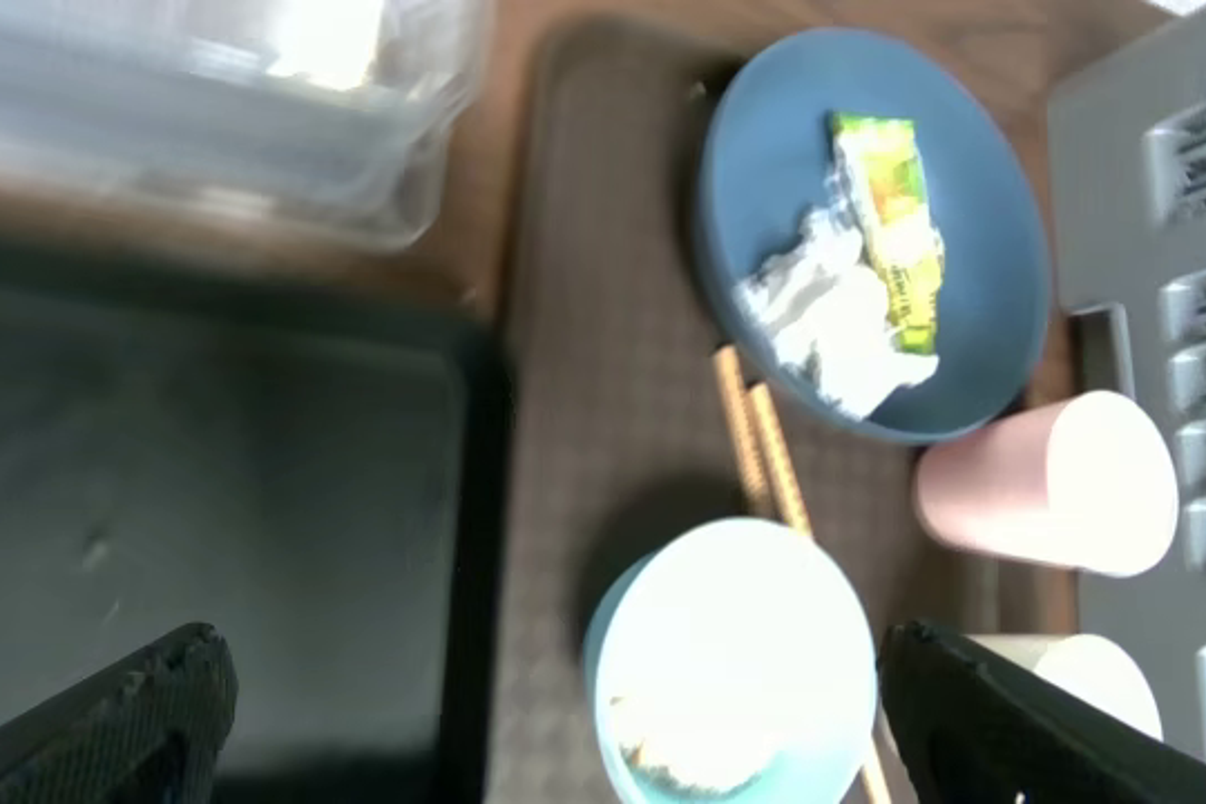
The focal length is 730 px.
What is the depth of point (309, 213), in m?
0.291
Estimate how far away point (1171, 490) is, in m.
0.318
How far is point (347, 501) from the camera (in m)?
0.277
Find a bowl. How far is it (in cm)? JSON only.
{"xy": [831, 70], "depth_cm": 36.5}
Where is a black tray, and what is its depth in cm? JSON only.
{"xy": [152, 447], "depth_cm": 25.7}
